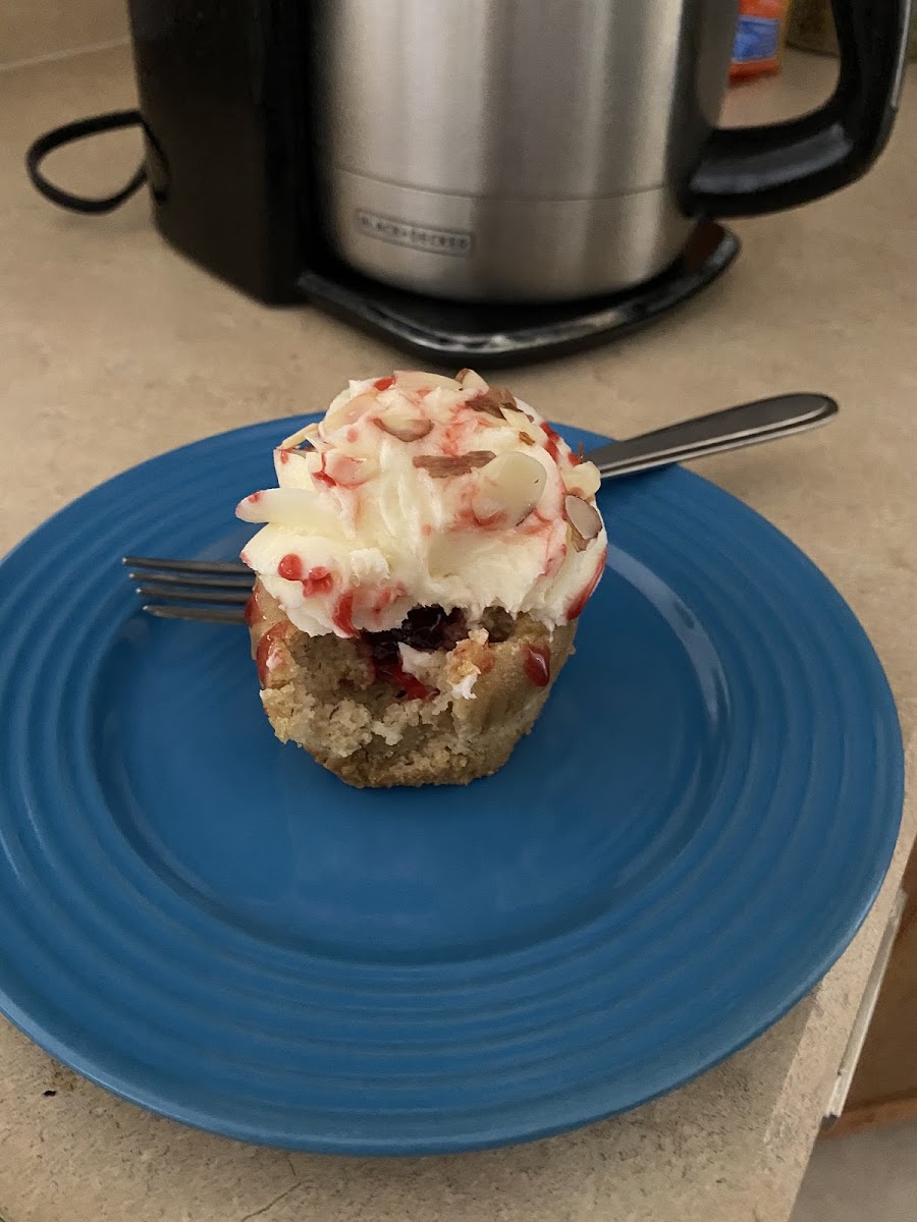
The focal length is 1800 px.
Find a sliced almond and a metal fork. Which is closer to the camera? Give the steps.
Sliced almond: at (289, 511), depth ~ 39.0 cm
Metal fork: at (612, 460), depth ~ 45.6 cm
Compare the depths: 39.0 < 45.6
Answer: sliced almond
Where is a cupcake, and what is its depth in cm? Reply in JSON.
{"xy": [420, 578], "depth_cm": 38.8}
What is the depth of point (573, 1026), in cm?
34.1
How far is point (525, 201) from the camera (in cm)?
48.5
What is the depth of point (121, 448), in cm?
49.8
